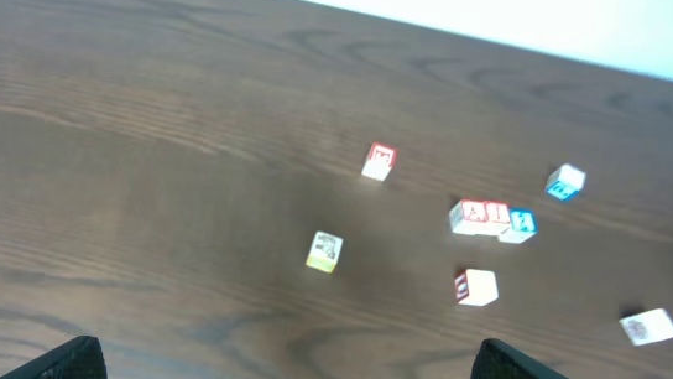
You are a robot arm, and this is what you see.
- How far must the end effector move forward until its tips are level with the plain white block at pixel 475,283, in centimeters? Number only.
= 28.7
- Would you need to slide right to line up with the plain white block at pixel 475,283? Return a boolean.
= True
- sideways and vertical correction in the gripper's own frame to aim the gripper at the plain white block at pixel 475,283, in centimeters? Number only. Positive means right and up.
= 20.6, -18.4
